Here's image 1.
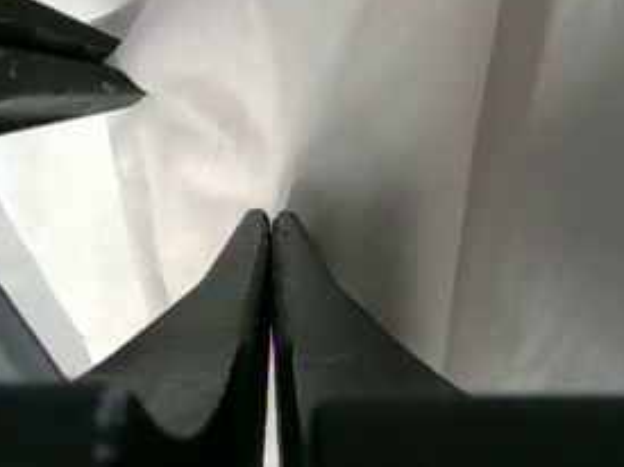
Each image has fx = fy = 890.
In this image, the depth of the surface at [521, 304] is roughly 140 millimeters.
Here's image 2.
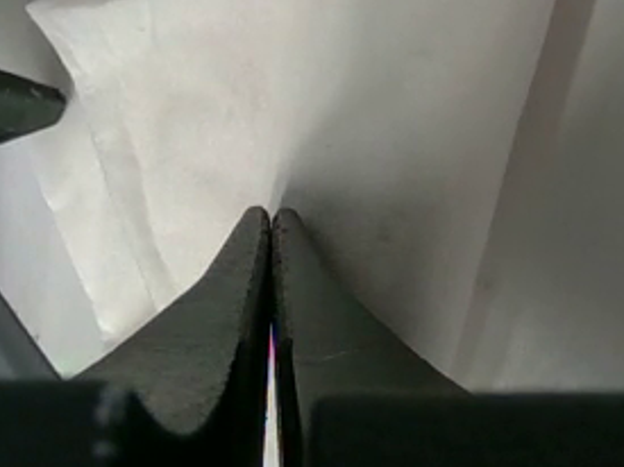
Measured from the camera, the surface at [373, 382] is 82 millimeters away.
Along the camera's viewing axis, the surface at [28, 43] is 219 millimeters out.
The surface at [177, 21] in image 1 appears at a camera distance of 158 millimeters.
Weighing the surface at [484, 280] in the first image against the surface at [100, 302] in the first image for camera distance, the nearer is the surface at [484, 280] in the first image.
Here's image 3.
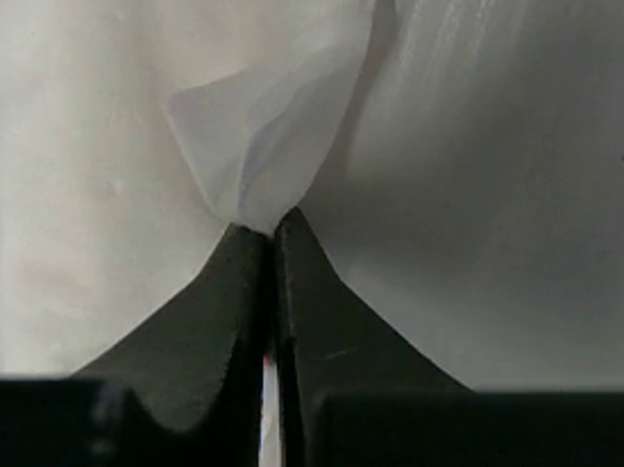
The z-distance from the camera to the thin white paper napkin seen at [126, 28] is 156 millimeters.
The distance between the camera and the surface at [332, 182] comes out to 150 millimeters.
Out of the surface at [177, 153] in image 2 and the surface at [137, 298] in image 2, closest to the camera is the surface at [177, 153] in image 2.
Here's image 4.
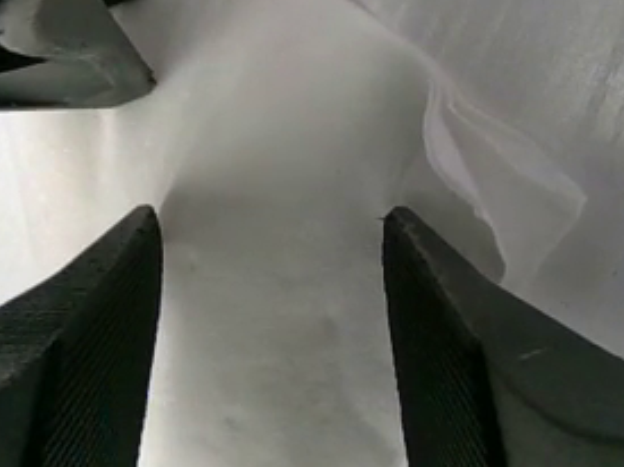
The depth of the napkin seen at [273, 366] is 167 millimeters.
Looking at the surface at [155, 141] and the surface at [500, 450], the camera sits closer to the surface at [500, 450].
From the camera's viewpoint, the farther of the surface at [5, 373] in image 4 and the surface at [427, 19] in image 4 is the surface at [427, 19] in image 4.
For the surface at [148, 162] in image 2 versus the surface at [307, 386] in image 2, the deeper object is the surface at [148, 162] in image 2.
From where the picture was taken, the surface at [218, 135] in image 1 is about 163 millimeters away.
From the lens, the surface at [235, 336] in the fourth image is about 168 millimeters away.
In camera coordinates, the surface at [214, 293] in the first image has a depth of 106 millimeters.
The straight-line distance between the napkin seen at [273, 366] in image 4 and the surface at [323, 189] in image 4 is 34 millimeters.
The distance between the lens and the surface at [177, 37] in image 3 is 153 millimeters.
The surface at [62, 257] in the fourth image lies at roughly 183 millimeters from the camera.
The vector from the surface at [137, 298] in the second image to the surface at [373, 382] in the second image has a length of 130 millimeters.
